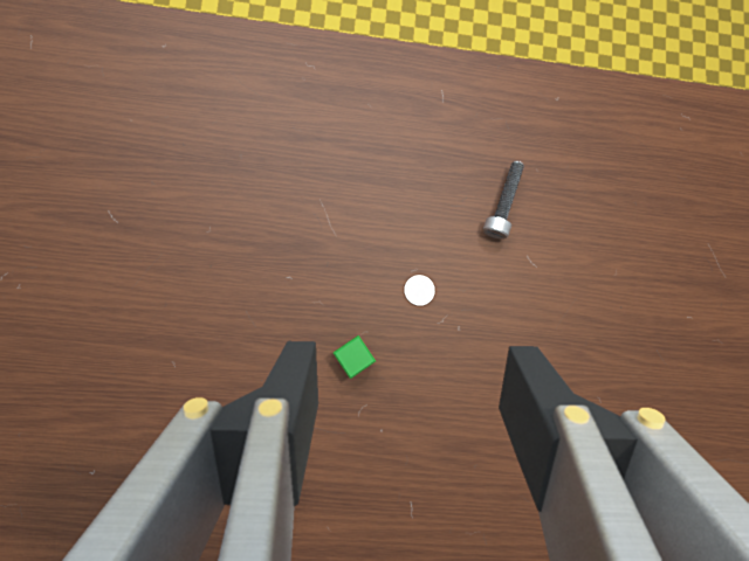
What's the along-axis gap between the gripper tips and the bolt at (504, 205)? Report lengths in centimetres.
27.9 cm forward.
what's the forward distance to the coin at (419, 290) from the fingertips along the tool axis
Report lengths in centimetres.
24.6 cm or so.
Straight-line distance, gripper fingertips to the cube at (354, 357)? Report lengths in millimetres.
The fingertips are 231 mm from the cube at (354, 357).
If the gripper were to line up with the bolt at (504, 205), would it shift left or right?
Right, I think.
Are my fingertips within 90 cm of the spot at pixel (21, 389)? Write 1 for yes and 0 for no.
1
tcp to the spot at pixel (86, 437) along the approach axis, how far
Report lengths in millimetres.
It's 162 mm.
